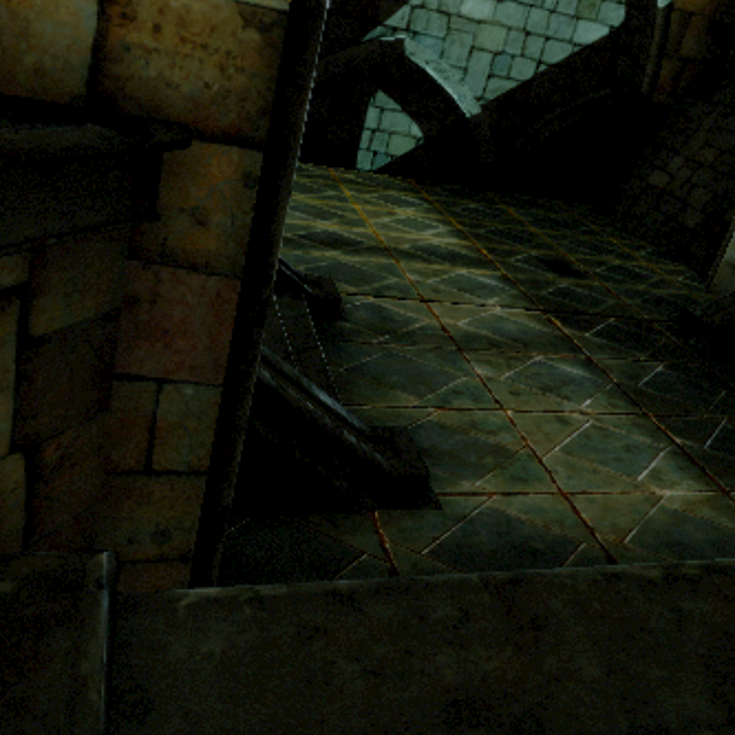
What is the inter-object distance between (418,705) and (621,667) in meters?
0.75

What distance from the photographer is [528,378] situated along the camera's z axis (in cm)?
624

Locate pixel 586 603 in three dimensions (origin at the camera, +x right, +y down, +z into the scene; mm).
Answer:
(798, 837, 2732)

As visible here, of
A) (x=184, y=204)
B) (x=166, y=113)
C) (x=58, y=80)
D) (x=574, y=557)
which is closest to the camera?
(x=58, y=80)

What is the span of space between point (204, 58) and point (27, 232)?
69 centimetres

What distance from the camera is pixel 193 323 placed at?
2401mm

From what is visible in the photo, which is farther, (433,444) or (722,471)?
(722,471)

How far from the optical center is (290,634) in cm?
233

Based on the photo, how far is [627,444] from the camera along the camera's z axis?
5661mm

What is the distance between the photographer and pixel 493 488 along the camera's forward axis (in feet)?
15.7

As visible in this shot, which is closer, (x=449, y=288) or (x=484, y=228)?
(x=449, y=288)

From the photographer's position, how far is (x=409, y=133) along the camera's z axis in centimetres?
1095

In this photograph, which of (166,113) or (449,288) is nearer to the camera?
(166,113)

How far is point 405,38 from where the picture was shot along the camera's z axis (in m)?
10.0

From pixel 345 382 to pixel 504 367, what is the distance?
5.28 ft

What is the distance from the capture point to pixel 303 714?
83.7 inches

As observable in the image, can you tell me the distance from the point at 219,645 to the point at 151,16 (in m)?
1.83

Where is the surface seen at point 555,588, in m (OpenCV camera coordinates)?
(0.69, 0.79, 2.76)

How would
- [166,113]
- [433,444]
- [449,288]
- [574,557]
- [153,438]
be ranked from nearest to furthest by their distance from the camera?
[166,113]
[153,438]
[574,557]
[433,444]
[449,288]

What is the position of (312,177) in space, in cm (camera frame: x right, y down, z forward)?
(-82, -284, 1015)

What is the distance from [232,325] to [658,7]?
37.9ft

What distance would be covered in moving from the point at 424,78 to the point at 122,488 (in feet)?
30.7

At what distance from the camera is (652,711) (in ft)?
7.88
